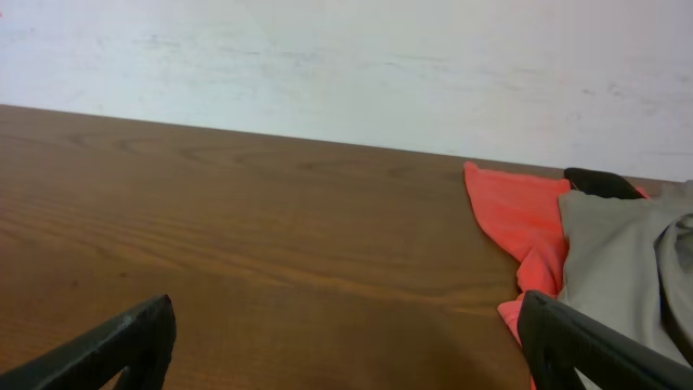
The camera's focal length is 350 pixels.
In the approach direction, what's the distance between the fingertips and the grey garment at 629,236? Approx. 19.8 centimeters
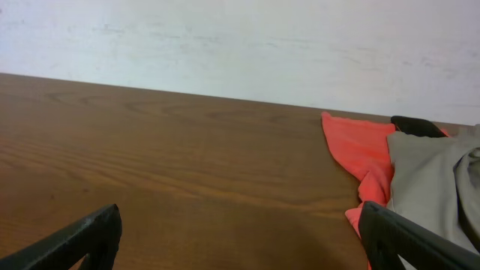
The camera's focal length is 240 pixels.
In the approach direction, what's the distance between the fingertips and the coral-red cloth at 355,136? Approx. 35.5 centimeters
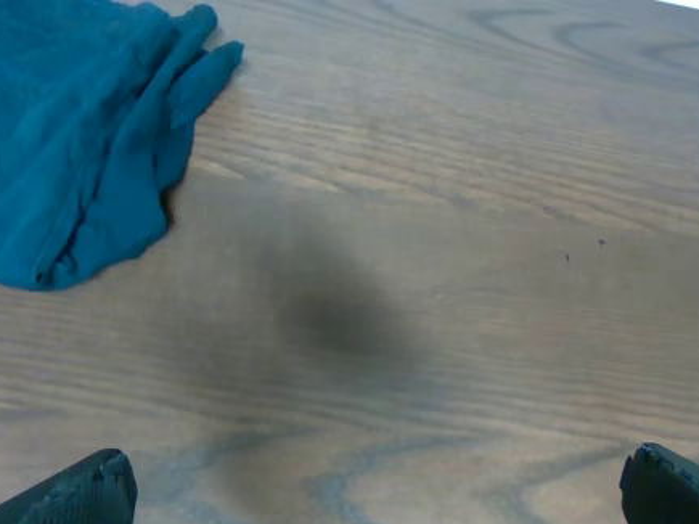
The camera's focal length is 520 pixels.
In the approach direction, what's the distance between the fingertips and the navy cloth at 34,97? Approx. 30.5 centimeters
